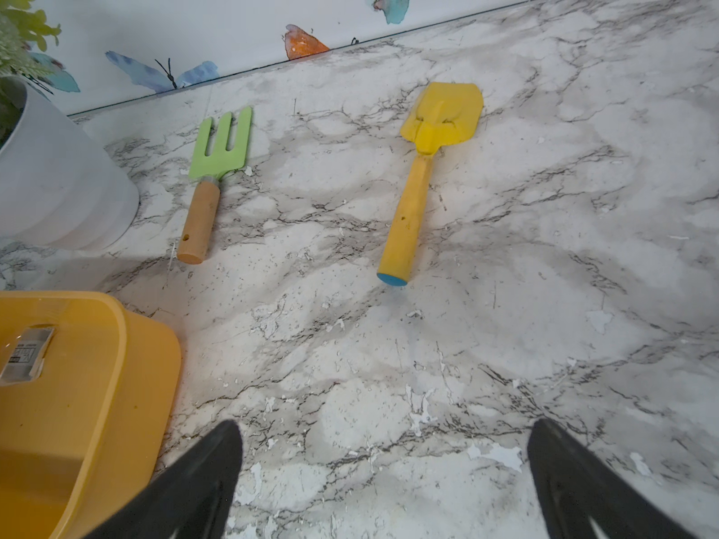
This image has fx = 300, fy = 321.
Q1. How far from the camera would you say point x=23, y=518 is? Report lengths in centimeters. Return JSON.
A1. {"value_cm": 25.6}

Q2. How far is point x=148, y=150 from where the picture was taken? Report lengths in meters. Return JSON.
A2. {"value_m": 0.392}

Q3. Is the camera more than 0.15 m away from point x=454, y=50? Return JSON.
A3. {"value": true}

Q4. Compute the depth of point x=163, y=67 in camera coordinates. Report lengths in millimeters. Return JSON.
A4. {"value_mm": 439}

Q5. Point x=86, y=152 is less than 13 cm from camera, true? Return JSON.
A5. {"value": false}

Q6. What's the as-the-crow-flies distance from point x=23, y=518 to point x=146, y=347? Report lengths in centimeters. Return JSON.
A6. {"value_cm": 16.7}

